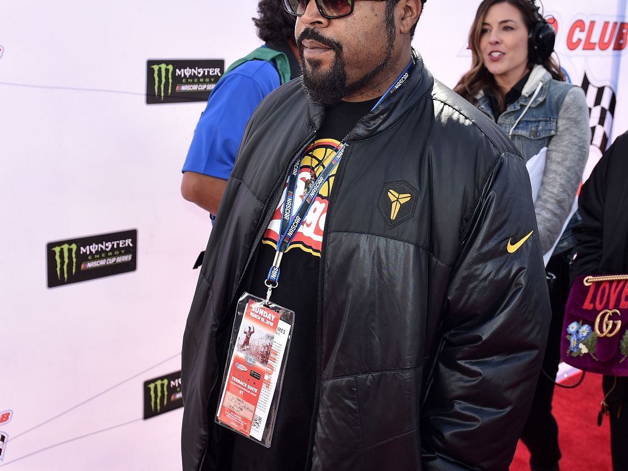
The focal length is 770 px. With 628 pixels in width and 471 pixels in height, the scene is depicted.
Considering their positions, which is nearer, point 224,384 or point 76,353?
point 224,384

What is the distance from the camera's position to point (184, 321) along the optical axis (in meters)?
2.82

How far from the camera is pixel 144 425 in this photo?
278 centimetres

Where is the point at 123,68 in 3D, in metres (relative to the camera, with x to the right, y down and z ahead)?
(-0.60, -0.53, 2.47)

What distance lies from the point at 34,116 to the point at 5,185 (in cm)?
22

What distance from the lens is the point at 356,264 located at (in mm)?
1452

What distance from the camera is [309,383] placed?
157 centimetres

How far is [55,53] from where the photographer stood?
7.58ft

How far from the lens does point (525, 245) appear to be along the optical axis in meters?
1.48

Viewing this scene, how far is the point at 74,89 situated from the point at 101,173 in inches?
10.9

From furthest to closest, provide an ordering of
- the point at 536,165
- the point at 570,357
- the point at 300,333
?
the point at 536,165
the point at 570,357
the point at 300,333

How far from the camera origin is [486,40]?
2702 mm

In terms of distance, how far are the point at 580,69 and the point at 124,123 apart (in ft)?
9.55

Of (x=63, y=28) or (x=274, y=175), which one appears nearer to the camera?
(x=274, y=175)

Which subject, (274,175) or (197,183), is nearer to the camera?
(274,175)

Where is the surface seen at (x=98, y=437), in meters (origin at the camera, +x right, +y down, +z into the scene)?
(-0.71, 0.67, 2.64)

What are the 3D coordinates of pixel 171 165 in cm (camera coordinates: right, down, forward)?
(-48, -24, 267)

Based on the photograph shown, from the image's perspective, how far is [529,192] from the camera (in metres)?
1.53

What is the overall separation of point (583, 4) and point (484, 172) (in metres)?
3.24

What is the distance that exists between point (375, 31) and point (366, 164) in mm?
272

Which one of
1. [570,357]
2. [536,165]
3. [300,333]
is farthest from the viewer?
[536,165]

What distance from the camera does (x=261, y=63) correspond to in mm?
2196

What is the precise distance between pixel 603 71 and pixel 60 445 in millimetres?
3671
